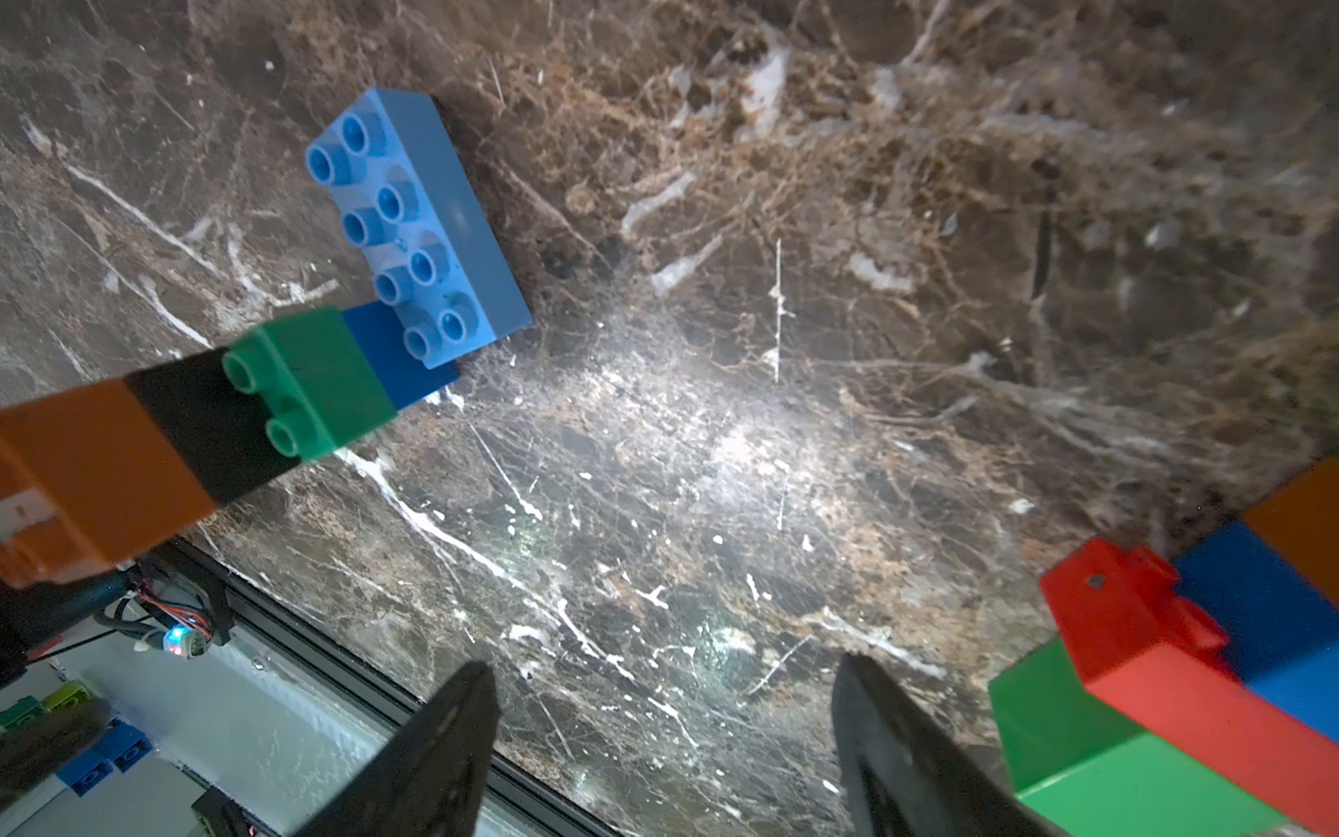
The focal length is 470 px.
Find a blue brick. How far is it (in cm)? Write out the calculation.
Pixel: (383, 158)
Edge pixels: (359, 248), (475, 196)
Apparent span = √((475 - 359)² + (248 - 196)²) = 127 px
Physical span ≈ 3.5 cm
Depth = focal length · physical span / apparent span = 470 · 3.5 / 127 = 13.0 cm
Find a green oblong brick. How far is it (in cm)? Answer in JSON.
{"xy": [295, 361], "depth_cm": 11.3}
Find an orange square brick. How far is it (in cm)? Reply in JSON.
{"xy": [114, 501], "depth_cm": 9.3}
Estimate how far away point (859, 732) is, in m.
0.084
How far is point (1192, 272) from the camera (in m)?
0.093
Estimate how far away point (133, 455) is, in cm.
9.6
